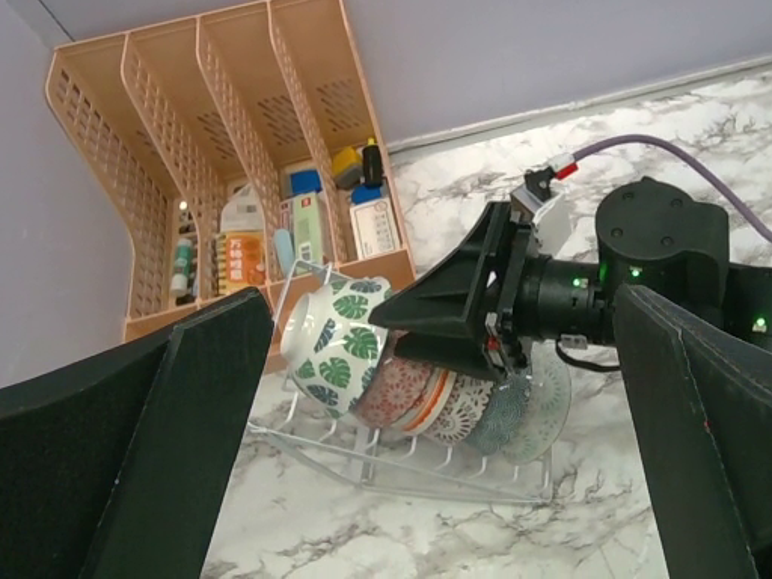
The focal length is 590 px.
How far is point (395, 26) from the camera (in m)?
0.75
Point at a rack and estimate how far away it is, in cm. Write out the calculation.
Position in the image: (195, 107)
Edges: (108, 195), (378, 132)
Span in pixels = sqrt((378 - 108)^2 + (195 - 132)^2) = 277 px
Physical span: about 35.2 cm
Distance = focal length * physical span / span in pixels = 590 * 35.2 / 277 = 75.0 cm
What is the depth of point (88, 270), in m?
0.61
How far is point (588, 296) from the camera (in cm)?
37.7
